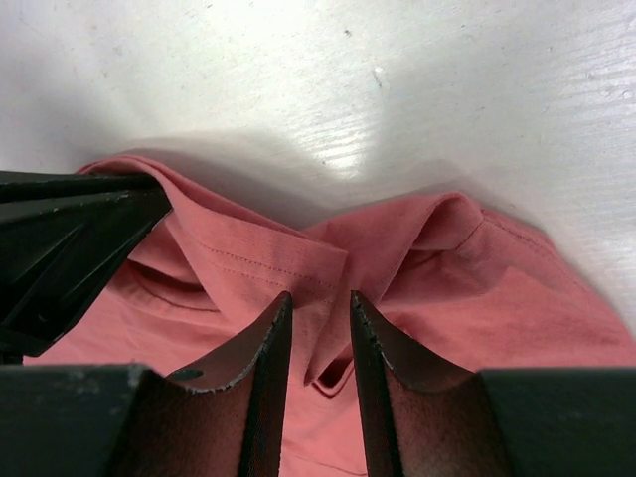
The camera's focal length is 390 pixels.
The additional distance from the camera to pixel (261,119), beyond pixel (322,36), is 0.026 metres.
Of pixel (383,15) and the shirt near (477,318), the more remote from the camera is the shirt near (477,318).
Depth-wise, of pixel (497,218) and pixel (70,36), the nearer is pixel (497,218).
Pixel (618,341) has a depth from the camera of 0.144 metres.
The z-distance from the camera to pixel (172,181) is 0.169 metres.
